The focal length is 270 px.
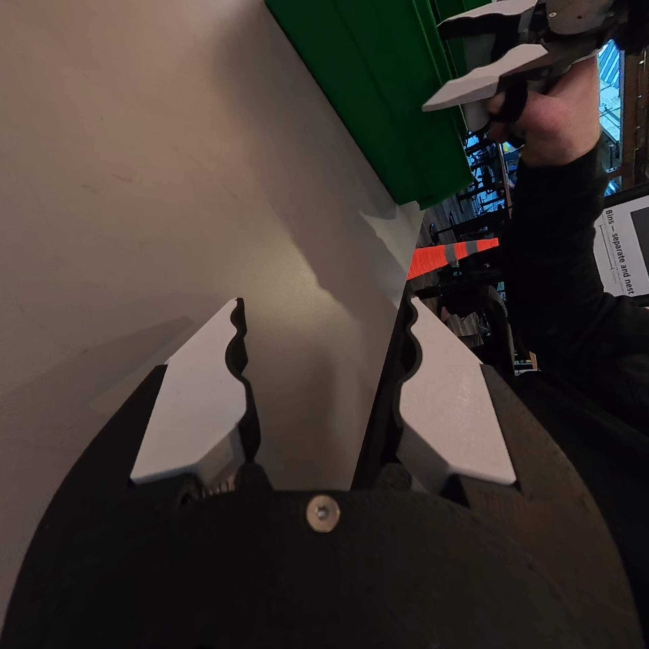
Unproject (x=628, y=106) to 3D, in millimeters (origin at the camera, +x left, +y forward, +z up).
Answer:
(-4998, 4476, 3575)

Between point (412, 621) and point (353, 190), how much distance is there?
1.097ft

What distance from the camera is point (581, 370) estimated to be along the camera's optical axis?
0.363 metres

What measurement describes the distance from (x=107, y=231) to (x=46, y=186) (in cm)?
2.3

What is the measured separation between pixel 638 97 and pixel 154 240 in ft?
24.849

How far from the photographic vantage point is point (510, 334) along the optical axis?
561mm

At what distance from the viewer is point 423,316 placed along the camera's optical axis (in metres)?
0.112

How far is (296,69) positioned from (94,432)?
0.328m

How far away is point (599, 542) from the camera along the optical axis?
49 millimetres

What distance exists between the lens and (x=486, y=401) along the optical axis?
0.075 metres

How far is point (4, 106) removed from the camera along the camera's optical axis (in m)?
0.102

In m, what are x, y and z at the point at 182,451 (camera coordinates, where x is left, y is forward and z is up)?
(0.033, 0.063, -0.029)

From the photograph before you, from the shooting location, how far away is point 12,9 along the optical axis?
108 mm

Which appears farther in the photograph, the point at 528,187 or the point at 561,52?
the point at 528,187

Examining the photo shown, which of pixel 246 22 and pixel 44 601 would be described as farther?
pixel 246 22

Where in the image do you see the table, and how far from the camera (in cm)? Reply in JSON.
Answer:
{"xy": [140, 175], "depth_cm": 13.6}

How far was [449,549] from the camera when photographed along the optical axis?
0.045 m

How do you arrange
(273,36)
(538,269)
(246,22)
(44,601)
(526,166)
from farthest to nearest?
(538,269) > (526,166) > (273,36) > (246,22) > (44,601)
